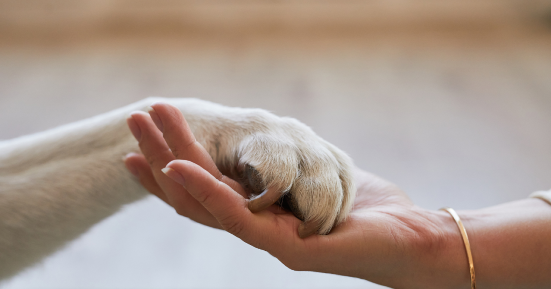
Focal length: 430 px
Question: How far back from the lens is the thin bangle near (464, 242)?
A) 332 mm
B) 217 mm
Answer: B)

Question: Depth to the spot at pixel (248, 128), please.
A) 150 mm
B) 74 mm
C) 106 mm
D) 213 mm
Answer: D)

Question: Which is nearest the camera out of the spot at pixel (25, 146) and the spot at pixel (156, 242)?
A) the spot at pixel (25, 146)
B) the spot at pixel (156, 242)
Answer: A)

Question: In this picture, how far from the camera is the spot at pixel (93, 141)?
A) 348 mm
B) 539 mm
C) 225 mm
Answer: C)

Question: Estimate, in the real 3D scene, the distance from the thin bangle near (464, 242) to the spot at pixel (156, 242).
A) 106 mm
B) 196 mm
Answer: B)

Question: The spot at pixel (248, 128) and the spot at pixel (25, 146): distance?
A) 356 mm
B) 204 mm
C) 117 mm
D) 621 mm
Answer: C)

